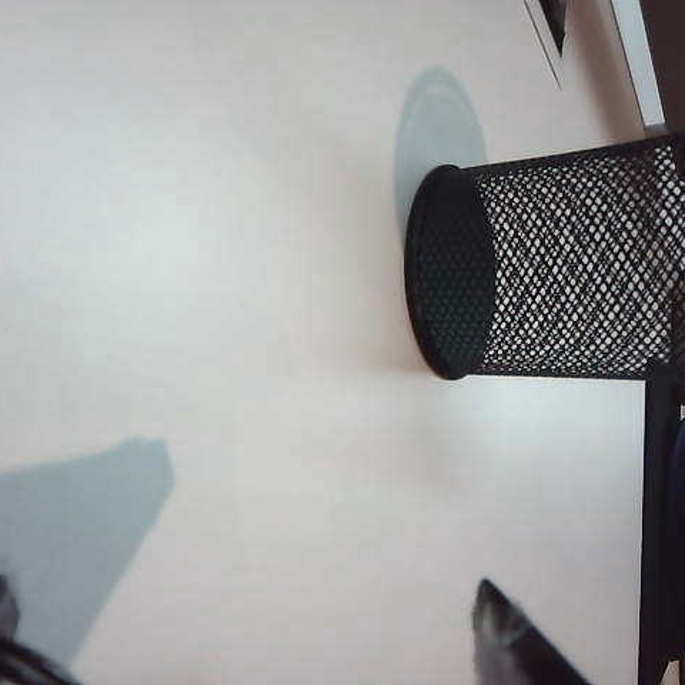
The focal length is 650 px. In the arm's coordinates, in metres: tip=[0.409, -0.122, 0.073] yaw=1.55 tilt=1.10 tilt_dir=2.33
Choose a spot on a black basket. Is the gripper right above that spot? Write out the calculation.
Black basket: pixel (547, 273)
Where the gripper would land: (74, 571)
Offset right in the image ≈ 0.153 m
Offset up in the image ≈ 0.087 m
Image right, in the arm's axes = (cos(yaw), sin(yaw)) = (cos(1.55), sin(1.55)) = (0.021, 1.000)
Image up, in the arm's axes = (-sin(yaw), cos(yaw)) = (-1.000, 0.021)
Move = offset right · image right + offset up · image up = 0.153 · (0.021, 1.000) + 0.087 · (-1.000, 0.021) = (-0.084, 0.155) m
Goal = tip + move = (0.409, -0.122) + (-0.084, 0.155) = (0.325, 0.033) m
Length of the move = √((-0.084)² + 0.155²) = 0.176 m
Lined up (within 0.02 m)? 0.176 ≥ 0.02, so no
